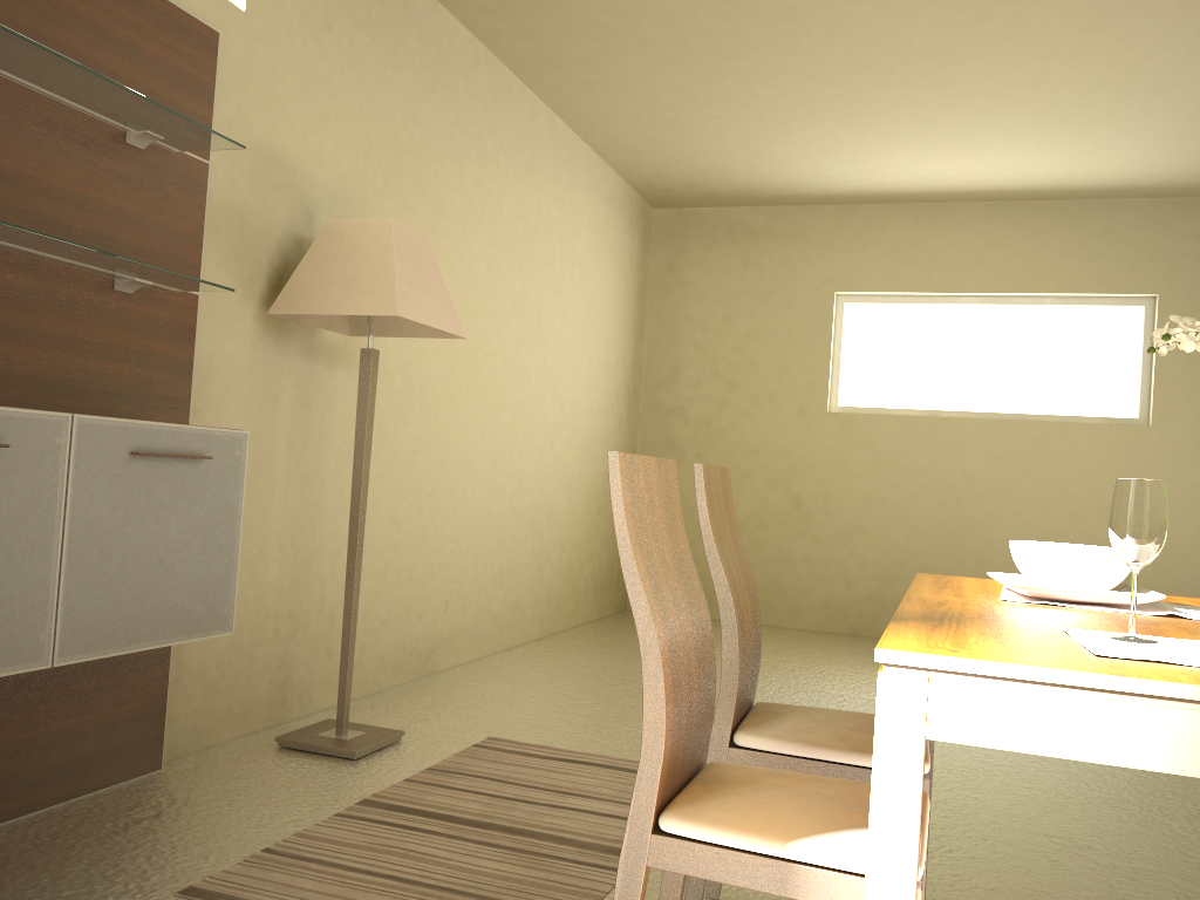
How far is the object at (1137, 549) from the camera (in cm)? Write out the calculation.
Edge pixels: (1137, 477), (1137, 642)
Real size ≈ 23.6 cm
Size in pixels = 642 - 477 = 165 px
Focal length ≈ 1040 px
Distance from the camera = focal length × real size / size in pixels = 1040 × 23.6 / 165 = 148.8 cm
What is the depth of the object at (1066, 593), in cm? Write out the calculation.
Edge pixels: (989, 576), (1164, 598)
Real size ≈ 35.1 cm
Size in pixels = √((1164 - 989)² + (598 - 576)²) = 176 px
Distance from the camera = focal length × real size / size in pixels = 1040 × 35.1 / 176 = 207.4 cm
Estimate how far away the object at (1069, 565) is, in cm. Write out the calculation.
Edge pixels: (1013, 560), (1129, 570)
Real size ≈ 23.3 cm
Size in pixels = √((1129 - 1013)² + (570 - 560)²) = 116 px
Distance from the camera = focal length × real size / size in pixels = 1040 × 23.3 / 116 = 208.9 cm
